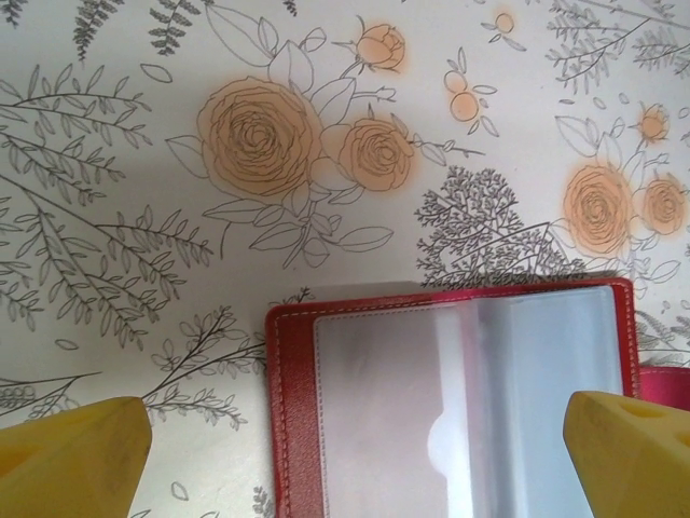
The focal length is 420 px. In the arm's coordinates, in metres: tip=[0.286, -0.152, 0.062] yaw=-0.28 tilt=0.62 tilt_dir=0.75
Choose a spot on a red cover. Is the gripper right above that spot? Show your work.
Red cover: at (293, 396)
Going straight down, the gripper lands at: (310, 377)
Gap right in the image ≈ -0.006 m
Gap up in the image ≈ -0.006 m
Image right, in the arm's axes = (cos(yaw), sin(yaw)) = (cos(-0.28), sin(-0.28)) = (0.961, -0.276)
Image up, in the arm's axes = (-sin(yaw), cos(yaw)) = (0.276, 0.961)
Move = gap right × image right + gap up × image up = -0.006 × (0.961, -0.276) + (-0.006) × (0.276, 0.961) = (-0.007, -0.004) m
New position = tip + move = (0.286, -0.152) + (-0.007, -0.004) = (0.279, -0.156) m
Distance to move = √((-0.007)² + (-0.004)²) = 0.008 m
Lined up (within 0.02 m)? 0.008 < 0.02, so yes
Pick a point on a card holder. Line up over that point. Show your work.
Card holder: at (417, 405)
Going straight down, the gripper lands at: (310, 377)
Gap right in the image ≈ 0.040 m
Gap up in the image ≈ -0.013 m
Image right, in the arm's axes = (cos(yaw), sin(yaw)) = (cos(-0.28), sin(-0.28)) = (0.961, -0.276)
Image up, in the arm's axes = (-sin(yaw), cos(yaw)) = (0.276, 0.961)
Move = gap right × image right + gap up × image up = 0.040 × (0.961, -0.276) + (-0.013) × (0.276, 0.961) = (0.035, -0.024) m
New position = tip + move = (0.286, -0.152) + (0.035, -0.024) = (0.321, -0.176) m
Distance to move = √(0.035² + (-0.024)²) = 0.042 m
Lined up already (within 0.02 m)? 0.042 ≥ 0.02, so no
